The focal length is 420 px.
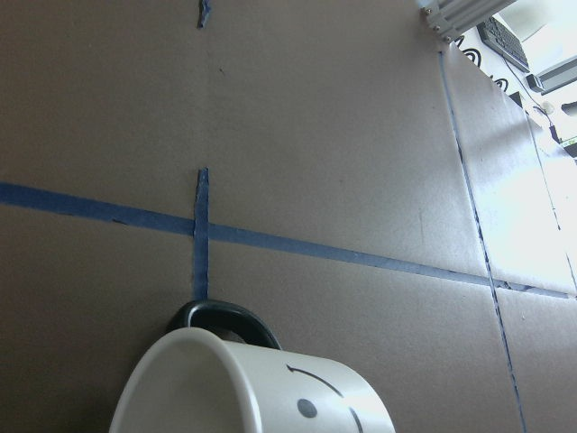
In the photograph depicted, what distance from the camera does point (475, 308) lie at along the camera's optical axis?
1.484ft

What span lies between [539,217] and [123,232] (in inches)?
28.51

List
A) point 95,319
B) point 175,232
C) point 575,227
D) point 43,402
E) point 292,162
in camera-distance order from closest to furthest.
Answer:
1. point 43,402
2. point 95,319
3. point 175,232
4. point 292,162
5. point 575,227

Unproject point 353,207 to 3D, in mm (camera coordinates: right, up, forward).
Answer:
(55, 9, 350)

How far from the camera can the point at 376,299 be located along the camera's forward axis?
13.17 inches

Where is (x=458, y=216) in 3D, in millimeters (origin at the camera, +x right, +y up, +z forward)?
(198, 2, 489)

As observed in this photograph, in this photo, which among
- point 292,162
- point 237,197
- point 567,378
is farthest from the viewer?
point 567,378

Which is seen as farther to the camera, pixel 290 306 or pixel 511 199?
pixel 511 199

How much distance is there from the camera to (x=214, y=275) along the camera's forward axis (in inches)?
9.32

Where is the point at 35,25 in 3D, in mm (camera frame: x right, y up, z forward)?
(-126, 96, 207)

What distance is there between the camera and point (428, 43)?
58.7cm

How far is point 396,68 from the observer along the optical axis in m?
0.49

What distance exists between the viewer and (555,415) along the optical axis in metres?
0.52

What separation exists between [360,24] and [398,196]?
0.652 ft

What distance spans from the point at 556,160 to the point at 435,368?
0.80 m

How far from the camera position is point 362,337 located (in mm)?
309

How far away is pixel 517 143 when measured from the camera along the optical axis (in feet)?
2.48

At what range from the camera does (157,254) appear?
0.22m

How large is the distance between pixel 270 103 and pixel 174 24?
0.277ft

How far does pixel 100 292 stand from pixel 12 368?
0.04m

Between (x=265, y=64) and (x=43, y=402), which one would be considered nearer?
(x=43, y=402)

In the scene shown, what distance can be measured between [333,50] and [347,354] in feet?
0.91

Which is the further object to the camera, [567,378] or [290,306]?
[567,378]
